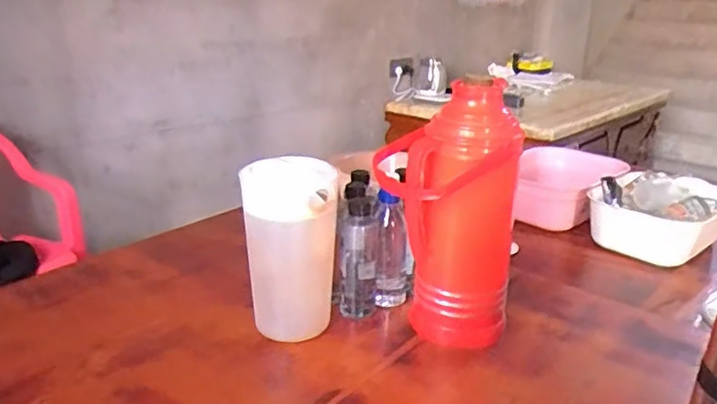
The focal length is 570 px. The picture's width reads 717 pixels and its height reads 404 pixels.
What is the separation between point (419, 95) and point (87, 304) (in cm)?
227.3

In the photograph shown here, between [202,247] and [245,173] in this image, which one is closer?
[245,173]

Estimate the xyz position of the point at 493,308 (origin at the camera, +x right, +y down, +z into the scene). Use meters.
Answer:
(0.183, 0.144, 0.781)

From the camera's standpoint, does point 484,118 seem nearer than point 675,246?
Yes

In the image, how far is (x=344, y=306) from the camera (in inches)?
34.79

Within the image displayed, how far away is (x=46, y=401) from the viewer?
68.8 centimetres

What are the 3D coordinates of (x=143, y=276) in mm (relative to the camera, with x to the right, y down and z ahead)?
(-377, 130, 1007)

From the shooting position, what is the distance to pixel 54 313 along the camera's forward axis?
883 millimetres

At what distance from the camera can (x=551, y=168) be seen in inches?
61.00

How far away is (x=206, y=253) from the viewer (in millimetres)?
1122

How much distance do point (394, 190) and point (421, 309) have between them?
0.198 metres

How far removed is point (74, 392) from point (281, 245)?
0.309m

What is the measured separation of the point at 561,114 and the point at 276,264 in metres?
2.341

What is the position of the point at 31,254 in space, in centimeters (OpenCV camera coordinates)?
(-88.8, 14.2, 156.1)

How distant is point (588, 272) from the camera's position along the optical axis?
108.4cm

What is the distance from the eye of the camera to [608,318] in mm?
868

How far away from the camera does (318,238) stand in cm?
77.2

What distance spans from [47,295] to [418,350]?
0.589 meters

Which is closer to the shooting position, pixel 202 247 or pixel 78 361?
pixel 78 361

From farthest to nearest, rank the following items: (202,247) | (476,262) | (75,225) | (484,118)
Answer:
1. (75,225)
2. (202,247)
3. (476,262)
4. (484,118)

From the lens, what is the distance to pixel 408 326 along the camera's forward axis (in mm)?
831

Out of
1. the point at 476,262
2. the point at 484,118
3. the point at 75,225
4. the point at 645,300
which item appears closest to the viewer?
the point at 484,118

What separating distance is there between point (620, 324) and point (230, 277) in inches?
26.52
